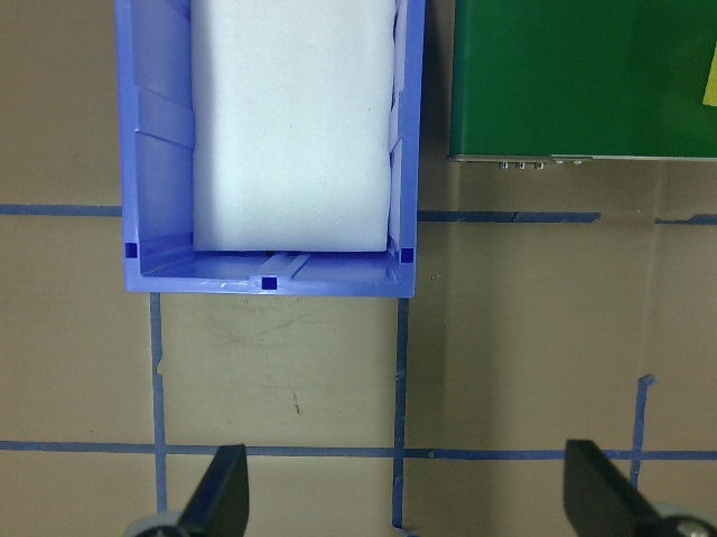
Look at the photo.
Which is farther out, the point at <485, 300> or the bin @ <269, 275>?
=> The point at <485, 300>
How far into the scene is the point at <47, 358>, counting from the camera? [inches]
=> 20.4 inches
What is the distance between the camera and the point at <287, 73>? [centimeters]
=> 44.1 centimeters
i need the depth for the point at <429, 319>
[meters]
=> 0.506 meters
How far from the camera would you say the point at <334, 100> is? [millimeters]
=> 444 millimeters
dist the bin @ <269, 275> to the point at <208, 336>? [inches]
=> 7.1 inches
